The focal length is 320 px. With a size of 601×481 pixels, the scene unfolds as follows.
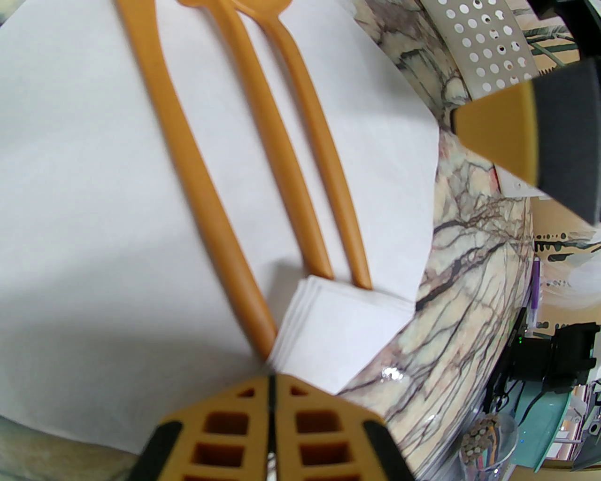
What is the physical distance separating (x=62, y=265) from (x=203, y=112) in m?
0.056

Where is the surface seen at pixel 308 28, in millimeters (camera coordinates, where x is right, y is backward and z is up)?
(15, -111, 85)

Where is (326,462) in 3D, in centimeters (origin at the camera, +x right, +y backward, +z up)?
(1.3, -5.9, -5.6)

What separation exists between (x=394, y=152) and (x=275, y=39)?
77mm

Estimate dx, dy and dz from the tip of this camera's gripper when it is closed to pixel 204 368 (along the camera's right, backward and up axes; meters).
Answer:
(-0.014, 0.011, 0.007)

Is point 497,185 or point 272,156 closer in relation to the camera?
point 272,156

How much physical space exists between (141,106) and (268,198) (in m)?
0.047

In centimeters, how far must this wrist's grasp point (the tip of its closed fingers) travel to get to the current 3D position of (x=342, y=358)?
3.4

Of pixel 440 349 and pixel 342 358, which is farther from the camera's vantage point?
pixel 440 349

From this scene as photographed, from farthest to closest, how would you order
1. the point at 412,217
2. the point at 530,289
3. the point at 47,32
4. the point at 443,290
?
the point at 530,289, the point at 443,290, the point at 412,217, the point at 47,32

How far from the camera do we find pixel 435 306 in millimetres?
159

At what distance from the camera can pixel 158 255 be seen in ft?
0.249

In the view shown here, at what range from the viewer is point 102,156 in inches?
2.68

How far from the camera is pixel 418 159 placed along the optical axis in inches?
5.98

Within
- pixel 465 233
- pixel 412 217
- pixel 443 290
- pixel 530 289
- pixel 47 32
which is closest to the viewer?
pixel 47 32

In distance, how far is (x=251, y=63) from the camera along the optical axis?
86 mm

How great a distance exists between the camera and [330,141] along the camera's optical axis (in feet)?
0.345

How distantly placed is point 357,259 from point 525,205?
1.508 feet

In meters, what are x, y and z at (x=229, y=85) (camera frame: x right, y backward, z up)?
(-0.013, -0.089, 0.045)

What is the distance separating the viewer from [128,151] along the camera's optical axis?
72 mm

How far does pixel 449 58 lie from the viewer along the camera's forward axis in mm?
212

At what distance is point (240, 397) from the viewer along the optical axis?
0.241 feet

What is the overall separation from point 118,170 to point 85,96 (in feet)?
0.076

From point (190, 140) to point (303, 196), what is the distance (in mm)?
38

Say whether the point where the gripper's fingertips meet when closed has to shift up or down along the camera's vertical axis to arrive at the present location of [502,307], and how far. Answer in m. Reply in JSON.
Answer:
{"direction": "down", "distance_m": 0.039}

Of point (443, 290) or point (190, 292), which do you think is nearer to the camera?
point (190, 292)

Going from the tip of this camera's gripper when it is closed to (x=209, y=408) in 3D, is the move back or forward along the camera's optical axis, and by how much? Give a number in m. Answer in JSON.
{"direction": "back", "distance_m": 0.024}
